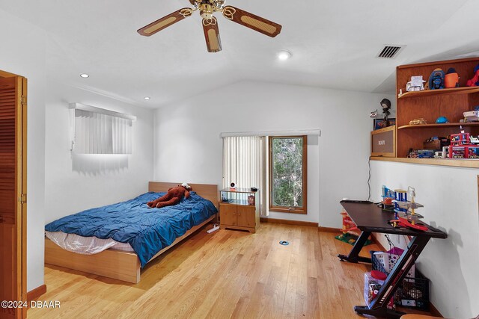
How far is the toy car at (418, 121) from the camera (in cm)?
266.2
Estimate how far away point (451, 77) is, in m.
2.50
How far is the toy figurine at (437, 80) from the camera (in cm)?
252.1
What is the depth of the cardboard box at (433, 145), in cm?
269.7
